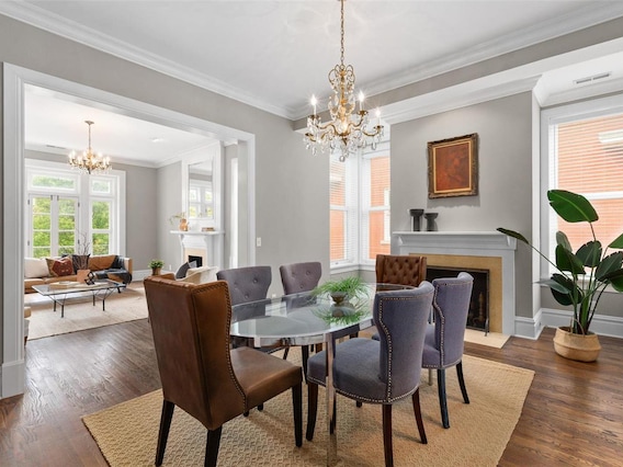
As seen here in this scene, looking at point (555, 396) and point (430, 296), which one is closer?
point (430, 296)

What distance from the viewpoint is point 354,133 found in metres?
2.67

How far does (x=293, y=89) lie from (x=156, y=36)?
1.59m

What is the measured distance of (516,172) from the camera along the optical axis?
3855mm

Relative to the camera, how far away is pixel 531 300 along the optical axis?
12.4 ft

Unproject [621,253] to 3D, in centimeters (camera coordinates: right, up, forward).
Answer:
(288, -19, 301)

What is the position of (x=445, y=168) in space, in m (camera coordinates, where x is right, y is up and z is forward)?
(1.79, 0.87, 4.39)

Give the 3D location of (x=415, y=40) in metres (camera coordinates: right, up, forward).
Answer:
(0.96, 1.78, 3.05)

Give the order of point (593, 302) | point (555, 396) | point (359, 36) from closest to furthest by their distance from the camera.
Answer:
point (555, 396), point (359, 36), point (593, 302)

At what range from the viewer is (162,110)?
11.7 ft

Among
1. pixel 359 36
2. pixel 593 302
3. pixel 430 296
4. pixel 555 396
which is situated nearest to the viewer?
pixel 430 296

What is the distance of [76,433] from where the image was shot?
2.17 m

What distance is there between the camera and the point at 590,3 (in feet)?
8.28

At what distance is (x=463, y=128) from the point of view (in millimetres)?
4248

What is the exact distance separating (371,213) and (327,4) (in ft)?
14.7

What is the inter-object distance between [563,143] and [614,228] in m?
1.18

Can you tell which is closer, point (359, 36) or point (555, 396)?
point (555, 396)

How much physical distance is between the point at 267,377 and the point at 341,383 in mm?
411

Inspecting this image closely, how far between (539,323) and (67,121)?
7452 millimetres

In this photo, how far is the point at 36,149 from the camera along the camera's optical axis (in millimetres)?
7056

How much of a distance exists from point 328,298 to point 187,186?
5658 mm

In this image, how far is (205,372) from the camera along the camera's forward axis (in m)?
1.53
